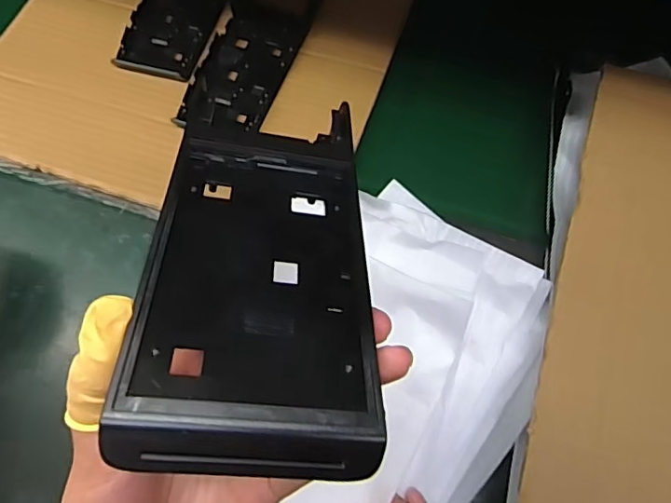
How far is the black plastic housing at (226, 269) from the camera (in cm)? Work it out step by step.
Edges: (228, 121), (228, 474)
Actual span ≈ 13.4 cm
Apparent span = 474 - 121 = 353 px
Focal length ≈ 550 px
Distance from the camera = focal length * actual span / apparent span = 550 * 13.4 / 353 = 20.9 cm
